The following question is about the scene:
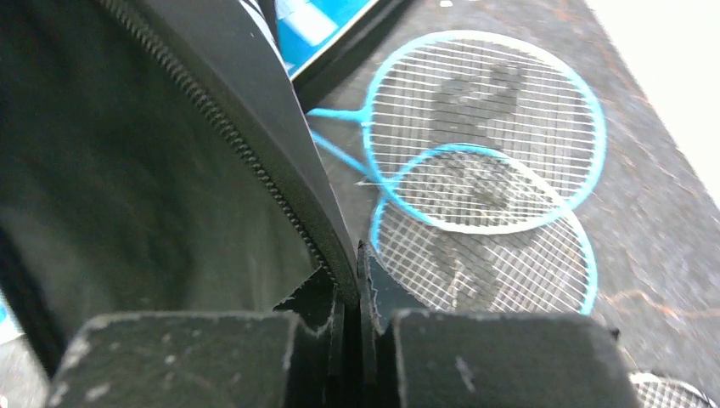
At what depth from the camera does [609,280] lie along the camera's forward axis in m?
0.39

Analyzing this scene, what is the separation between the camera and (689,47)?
1.237 ft

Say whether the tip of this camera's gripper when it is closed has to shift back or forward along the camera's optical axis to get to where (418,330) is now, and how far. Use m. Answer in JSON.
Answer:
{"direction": "back", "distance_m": 0.116}

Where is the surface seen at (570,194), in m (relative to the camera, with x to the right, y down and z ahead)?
(0.224, -0.012, 0.384)

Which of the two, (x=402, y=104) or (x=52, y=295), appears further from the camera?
(x=402, y=104)

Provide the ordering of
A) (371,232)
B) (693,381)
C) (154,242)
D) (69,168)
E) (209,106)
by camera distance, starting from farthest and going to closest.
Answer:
(693,381)
(371,232)
(154,242)
(69,168)
(209,106)

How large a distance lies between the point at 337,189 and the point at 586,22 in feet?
1.12

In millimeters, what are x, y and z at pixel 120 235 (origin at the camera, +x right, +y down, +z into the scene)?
(-151, 19, 231)

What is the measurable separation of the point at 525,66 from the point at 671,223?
23.6 cm

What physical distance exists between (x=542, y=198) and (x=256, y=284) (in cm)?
29.5

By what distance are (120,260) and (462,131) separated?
313mm

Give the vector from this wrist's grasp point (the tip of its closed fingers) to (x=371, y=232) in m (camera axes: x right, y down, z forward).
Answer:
(0.015, 0.010, 0.208)

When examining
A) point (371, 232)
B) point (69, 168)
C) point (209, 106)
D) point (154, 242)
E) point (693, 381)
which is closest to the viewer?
point (209, 106)

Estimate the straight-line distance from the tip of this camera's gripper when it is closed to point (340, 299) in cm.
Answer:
6.3

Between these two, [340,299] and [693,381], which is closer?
[340,299]

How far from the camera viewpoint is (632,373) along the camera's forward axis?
1.231 feet

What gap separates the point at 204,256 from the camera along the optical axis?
246 millimetres

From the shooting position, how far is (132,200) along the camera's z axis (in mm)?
229

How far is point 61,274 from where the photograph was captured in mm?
224

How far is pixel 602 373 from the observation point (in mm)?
31

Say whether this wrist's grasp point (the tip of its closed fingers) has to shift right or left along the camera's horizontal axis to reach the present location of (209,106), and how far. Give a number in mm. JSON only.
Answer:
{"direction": "left", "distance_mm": 28}

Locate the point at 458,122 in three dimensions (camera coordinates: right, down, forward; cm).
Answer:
(10.1, -8.4, 37.3)

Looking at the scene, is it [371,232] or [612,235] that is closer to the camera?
[371,232]

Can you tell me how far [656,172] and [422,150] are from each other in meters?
0.27

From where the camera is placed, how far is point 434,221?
0.36 meters

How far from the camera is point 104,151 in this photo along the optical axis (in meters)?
0.22

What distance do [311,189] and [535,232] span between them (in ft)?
1.15
